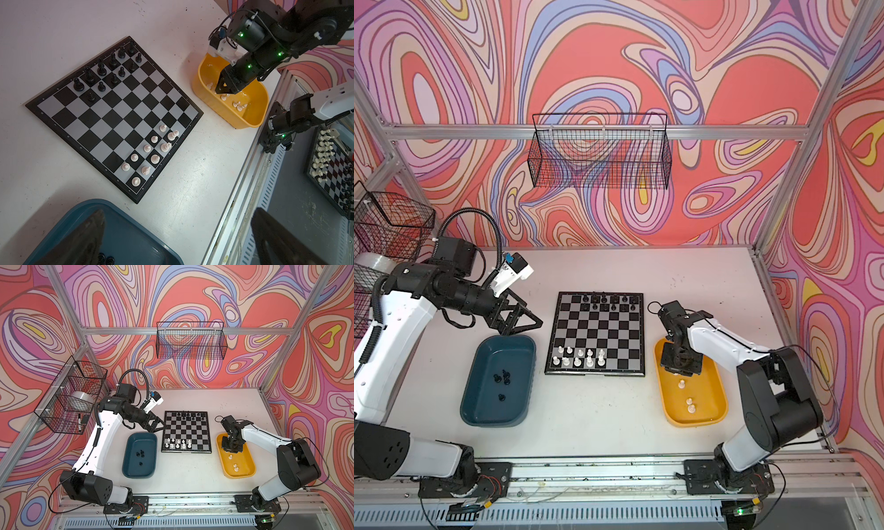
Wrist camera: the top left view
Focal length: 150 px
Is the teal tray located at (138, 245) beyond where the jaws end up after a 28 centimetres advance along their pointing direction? no
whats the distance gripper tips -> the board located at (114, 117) 29.9 centimetres
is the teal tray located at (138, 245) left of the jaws yes
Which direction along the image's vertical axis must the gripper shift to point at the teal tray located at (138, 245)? down
